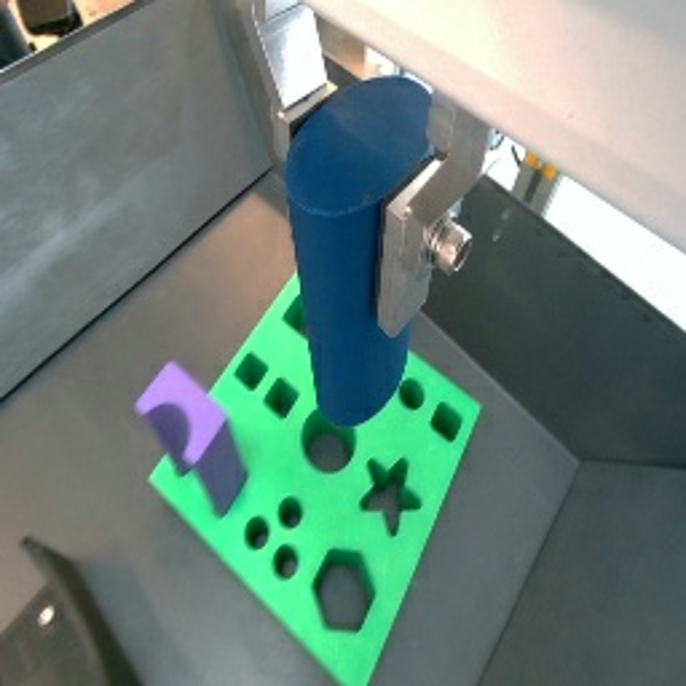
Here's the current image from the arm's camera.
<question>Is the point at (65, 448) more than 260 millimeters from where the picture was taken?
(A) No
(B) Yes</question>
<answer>(B)</answer>
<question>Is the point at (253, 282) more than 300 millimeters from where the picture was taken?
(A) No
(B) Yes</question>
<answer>(B)</answer>
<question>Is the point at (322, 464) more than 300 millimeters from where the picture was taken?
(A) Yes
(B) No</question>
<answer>(A)</answer>
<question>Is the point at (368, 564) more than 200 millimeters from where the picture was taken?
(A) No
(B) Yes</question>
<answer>(B)</answer>
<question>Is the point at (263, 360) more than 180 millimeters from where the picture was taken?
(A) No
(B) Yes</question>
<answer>(B)</answer>
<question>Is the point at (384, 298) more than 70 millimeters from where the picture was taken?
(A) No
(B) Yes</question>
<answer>(B)</answer>
